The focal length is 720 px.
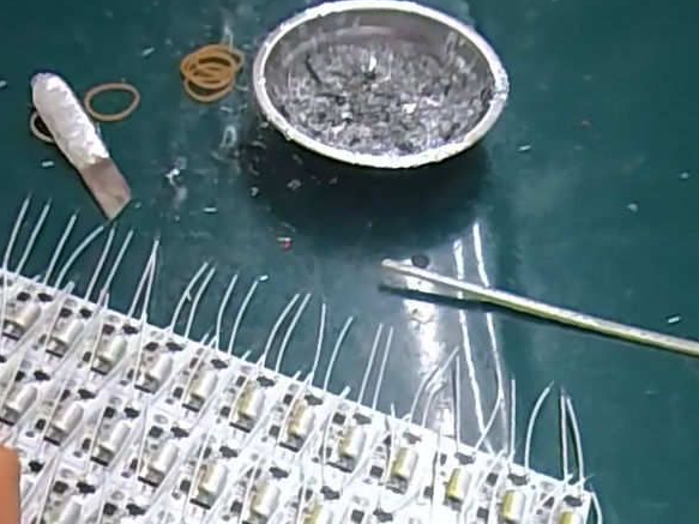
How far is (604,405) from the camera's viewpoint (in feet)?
1.008

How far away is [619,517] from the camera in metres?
0.280

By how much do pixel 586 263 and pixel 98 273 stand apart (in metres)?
0.235

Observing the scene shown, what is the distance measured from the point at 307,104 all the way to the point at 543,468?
0.232 m

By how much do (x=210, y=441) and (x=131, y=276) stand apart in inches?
3.70

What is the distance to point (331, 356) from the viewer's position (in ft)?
1.050

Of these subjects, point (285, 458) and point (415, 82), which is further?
point (415, 82)

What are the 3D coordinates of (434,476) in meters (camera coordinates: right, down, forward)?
(0.034, 0.086, 0.285)

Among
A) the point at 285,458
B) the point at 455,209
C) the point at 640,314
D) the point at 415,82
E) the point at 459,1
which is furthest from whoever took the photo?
the point at 459,1

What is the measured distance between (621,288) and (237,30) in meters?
0.285

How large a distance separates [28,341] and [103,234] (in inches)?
2.55

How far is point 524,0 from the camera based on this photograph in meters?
0.472

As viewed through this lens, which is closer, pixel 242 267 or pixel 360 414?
pixel 360 414

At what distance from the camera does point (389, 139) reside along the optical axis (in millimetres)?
396

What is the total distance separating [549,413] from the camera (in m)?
0.305

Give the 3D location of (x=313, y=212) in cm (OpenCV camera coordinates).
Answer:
(-1.9, -2.5, 37.4)

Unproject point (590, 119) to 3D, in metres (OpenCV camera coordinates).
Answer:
(0.134, -0.079, 0.407)

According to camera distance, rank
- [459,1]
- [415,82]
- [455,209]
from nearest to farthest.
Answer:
1. [455,209]
2. [415,82]
3. [459,1]

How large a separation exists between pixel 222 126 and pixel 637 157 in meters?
0.228

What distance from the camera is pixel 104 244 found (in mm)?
351

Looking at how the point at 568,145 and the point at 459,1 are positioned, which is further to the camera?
the point at 459,1

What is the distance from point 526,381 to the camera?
1.033 feet

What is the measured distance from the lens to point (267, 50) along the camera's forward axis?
390mm
